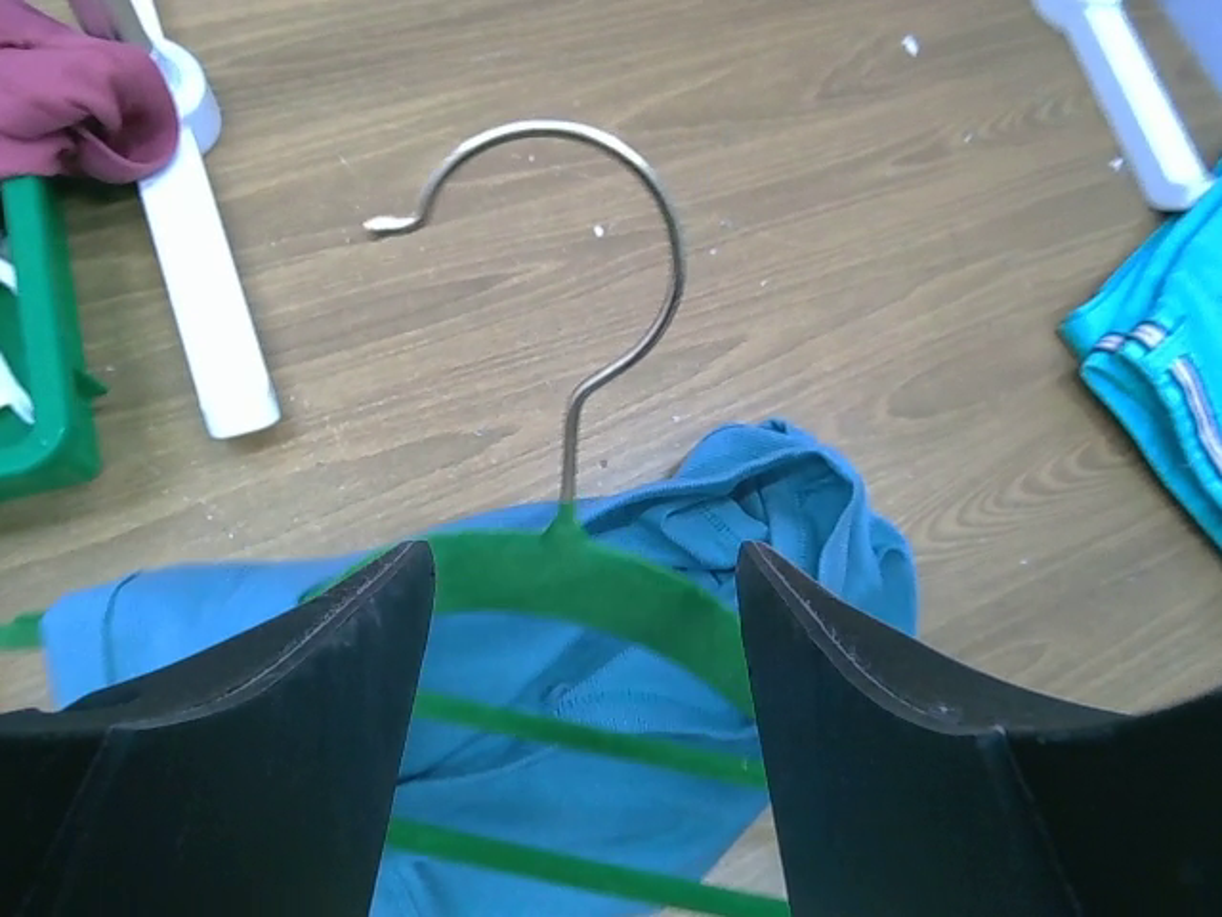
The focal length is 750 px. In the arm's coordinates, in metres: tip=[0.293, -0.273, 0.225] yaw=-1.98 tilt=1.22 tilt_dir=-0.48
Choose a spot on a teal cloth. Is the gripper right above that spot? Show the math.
Teal cloth: pixel (1142, 339)
Spot straight below the gripper: (526, 646)
Offset right in the image ≈ 0.326 m
Offset up in the image ≈ 0.168 m
Image right, in the arm's axes = (cos(yaw), sin(yaw)) = (cos(-1.98), sin(-1.98)) = (-0.398, -0.917)
Image up, in the arm's axes = (-sin(yaw), cos(yaw)) = (0.917, -0.398)
Move = offset right × image right + offset up × image up = 0.326 × (-0.398, -0.917) + 0.168 × (0.917, -0.398) = (0.024, -0.366) m
New position = tip + move = (0.293, -0.273) + (0.024, -0.366) = (0.317, -0.639) m
Length of the move = √(0.024² + (-0.366)²) = 0.367 m
Lined up (within 0.02 m)? 0.367 ≥ 0.02, so no
